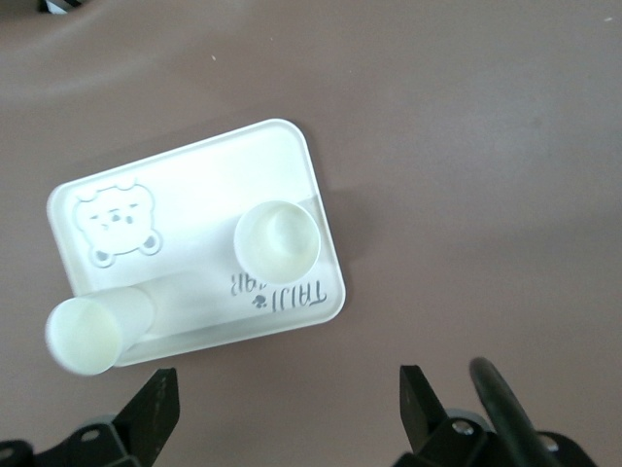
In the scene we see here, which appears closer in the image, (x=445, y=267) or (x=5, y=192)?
(x=445, y=267)

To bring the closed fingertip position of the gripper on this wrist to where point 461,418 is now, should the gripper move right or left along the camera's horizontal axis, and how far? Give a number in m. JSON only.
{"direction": "right", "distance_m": 0.053}

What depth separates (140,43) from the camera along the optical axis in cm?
40.3

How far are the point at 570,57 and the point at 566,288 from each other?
0.226m

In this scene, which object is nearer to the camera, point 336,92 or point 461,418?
point 461,418

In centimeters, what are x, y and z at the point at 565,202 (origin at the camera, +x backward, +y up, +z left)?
(-37.3, 3.2, -25.2)

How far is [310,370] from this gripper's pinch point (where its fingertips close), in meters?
0.280

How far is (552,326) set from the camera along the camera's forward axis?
39.0 centimetres

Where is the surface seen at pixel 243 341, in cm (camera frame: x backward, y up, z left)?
(-43.4, -12.3, 8.1)

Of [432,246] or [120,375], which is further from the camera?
[120,375]

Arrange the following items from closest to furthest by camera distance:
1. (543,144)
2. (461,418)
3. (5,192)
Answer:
(461,418), (543,144), (5,192)

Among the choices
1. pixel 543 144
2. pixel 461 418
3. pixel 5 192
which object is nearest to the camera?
pixel 461 418

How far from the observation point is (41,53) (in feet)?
1.372

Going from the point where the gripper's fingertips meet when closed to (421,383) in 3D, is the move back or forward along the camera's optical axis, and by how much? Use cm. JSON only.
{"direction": "back", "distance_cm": 3.3}

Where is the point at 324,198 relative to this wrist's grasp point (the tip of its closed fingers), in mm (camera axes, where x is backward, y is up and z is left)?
(-238, 98, -22)

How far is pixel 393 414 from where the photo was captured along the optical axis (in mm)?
423

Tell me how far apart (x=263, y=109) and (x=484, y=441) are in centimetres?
36.5

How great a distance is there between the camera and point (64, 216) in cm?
43.7

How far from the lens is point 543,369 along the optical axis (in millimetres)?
396

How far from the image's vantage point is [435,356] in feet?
1.340

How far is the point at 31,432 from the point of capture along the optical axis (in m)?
0.485

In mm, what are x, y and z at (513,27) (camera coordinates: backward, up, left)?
(-358, 199, -193)

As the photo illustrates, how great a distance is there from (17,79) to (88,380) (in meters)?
0.366

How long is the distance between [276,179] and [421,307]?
207 mm

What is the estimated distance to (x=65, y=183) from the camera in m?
0.433

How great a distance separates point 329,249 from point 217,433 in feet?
0.873

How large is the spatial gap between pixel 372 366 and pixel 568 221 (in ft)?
0.827
